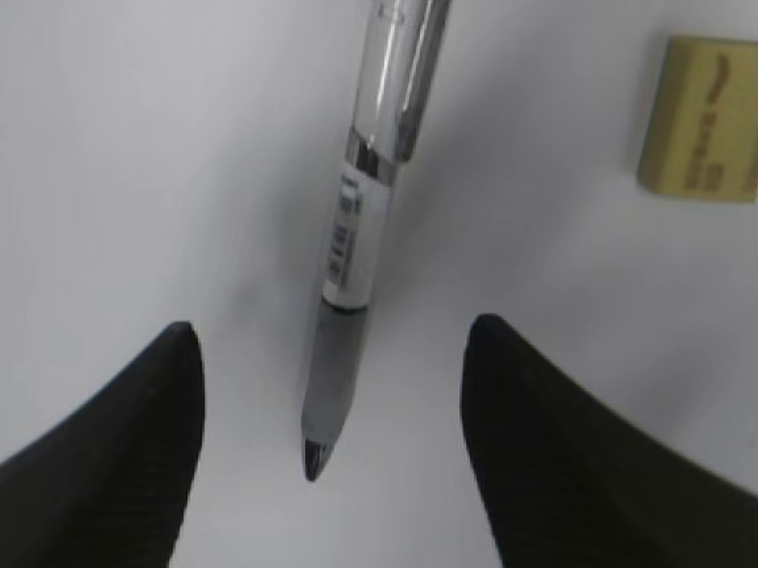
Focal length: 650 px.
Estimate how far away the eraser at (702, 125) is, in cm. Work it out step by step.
True size ≈ 3.2 cm
Endpoints: (697, 200), (710, 37)
Size in pixels = √((710 − 697)² + (200 − 37)²) = 164 px
Distance = focal length × true size / size in pixels = 650 × 3.2 / 164 = 12.7 cm
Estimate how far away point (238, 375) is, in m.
0.17
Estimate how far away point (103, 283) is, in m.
0.16
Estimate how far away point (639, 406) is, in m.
0.17
